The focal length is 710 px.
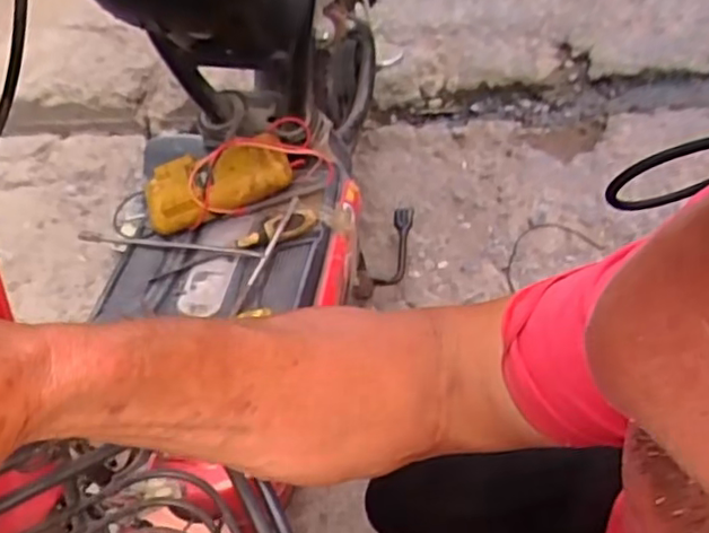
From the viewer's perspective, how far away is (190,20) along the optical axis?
0.759 m

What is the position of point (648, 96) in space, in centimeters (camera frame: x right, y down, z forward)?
(65.7, -37.9, 157.7)

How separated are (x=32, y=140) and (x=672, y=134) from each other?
1.445 metres

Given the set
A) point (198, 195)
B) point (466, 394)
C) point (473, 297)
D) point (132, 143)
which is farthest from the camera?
point (132, 143)

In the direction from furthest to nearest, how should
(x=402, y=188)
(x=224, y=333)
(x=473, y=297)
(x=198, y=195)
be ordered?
(x=402, y=188) → (x=473, y=297) → (x=198, y=195) → (x=224, y=333)

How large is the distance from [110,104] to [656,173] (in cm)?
131.2

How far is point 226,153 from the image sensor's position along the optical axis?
0.900 meters

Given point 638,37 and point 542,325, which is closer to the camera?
point 542,325

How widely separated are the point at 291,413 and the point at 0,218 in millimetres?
1374

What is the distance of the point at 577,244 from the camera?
133.0cm

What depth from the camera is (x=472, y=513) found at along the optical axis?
69.5cm

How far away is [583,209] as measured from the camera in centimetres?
136.2

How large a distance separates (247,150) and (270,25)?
16.0cm

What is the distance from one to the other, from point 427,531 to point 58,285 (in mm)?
964

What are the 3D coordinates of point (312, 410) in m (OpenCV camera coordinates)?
(-0.020, 0.069, 0.340)

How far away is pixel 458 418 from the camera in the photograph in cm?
38.4

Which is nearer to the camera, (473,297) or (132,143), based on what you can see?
(473,297)

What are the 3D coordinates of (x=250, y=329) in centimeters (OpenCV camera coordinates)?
(-4.9, 2.9, 33.2)

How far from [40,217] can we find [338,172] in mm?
825

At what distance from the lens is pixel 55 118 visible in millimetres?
1817

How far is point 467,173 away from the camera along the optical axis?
58.18 inches

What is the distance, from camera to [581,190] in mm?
1395
